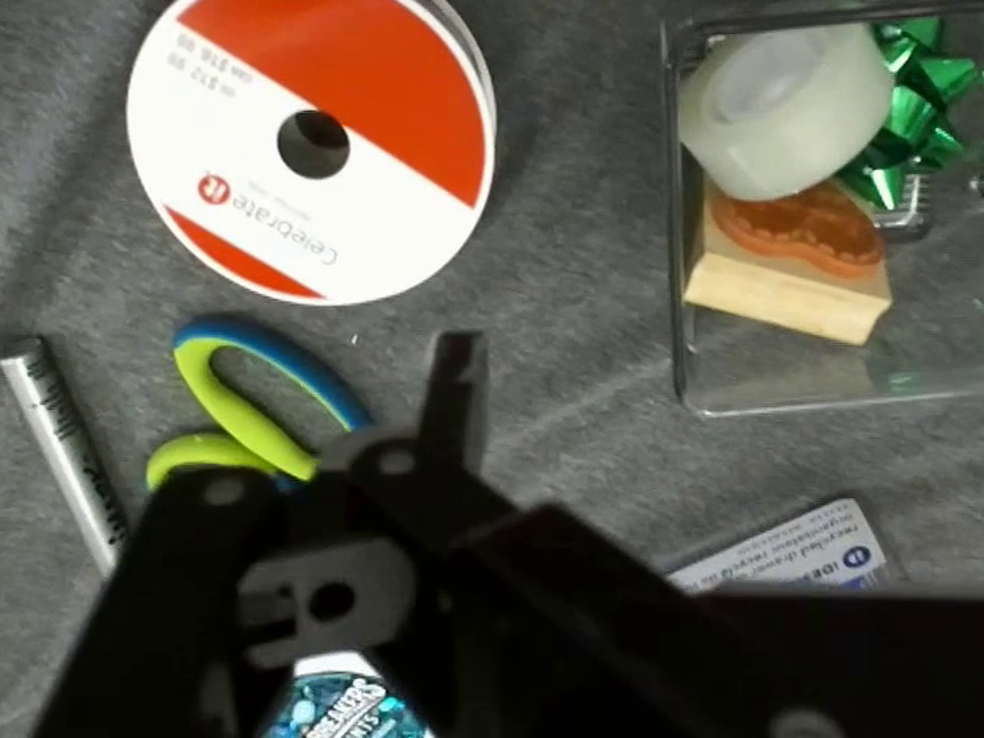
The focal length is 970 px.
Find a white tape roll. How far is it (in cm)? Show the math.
Position in the image: (788, 90)
Edges: (680, 124), (890, 103)
Apparent size = √((890 - 680)² + (124 - 103)²) = 211 px
True size ≈ 5.0 cm
Distance from the camera = focal length × true size / apparent size = 970 × 5.0 / 211 = 23.0 cm
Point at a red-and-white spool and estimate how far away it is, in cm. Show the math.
Position in the image: (314, 54)
Edges: (128, 123), (495, 123)
Apparent size = 495 - 128 = 367 px
True size ≈ 10.0 cm
Distance from the camera = focal length × true size / apparent size = 970 × 10.0 / 367 = 26.4 cm
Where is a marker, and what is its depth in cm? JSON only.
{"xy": [27, 364], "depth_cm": 31.2}
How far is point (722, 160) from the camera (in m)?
0.239
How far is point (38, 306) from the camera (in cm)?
31.2
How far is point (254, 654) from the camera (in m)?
0.106
